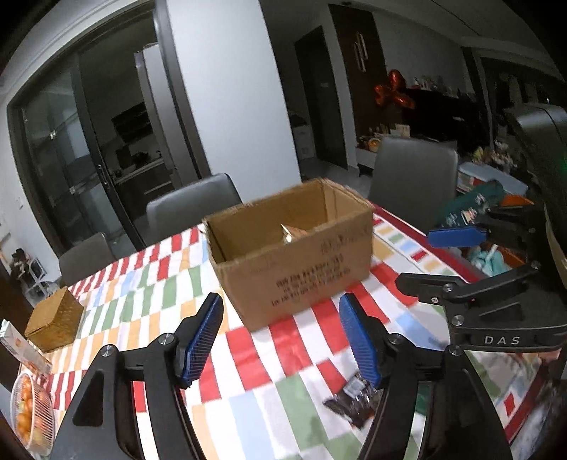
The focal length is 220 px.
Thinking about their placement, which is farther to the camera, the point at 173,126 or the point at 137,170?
the point at 137,170

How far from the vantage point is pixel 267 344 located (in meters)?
0.31

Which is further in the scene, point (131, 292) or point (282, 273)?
point (131, 292)

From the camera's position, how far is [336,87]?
2184 millimetres

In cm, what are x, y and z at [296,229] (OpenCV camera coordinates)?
(3.0, -2.3, 42.3)

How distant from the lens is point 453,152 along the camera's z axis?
535mm

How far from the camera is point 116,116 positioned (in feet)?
7.30

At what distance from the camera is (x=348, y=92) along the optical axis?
2020 mm

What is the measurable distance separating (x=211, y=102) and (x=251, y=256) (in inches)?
50.29

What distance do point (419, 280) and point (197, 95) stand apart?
143.3 centimetres

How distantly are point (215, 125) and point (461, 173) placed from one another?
2.10 meters

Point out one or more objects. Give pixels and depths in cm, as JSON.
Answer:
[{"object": "cardboard box", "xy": [294, 255], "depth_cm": 27.3}, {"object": "striped tablecloth", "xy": [149, 294], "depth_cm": 46.1}]

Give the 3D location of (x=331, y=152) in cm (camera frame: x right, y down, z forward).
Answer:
(77.7, -136.8, 310.4)

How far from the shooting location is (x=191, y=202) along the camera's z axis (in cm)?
76.9

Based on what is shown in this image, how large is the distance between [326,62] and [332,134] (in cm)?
108.8

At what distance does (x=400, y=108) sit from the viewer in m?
2.10

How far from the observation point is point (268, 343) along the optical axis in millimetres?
314

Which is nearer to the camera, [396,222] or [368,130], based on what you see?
[396,222]
